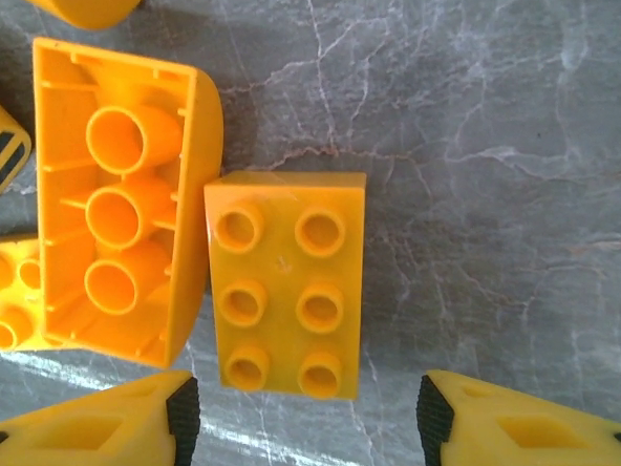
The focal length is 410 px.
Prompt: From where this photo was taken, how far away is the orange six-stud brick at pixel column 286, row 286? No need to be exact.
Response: Approx. 0.08 m

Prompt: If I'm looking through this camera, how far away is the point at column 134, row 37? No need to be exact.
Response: Approx. 0.09 m

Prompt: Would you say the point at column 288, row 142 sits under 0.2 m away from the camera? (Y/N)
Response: Y

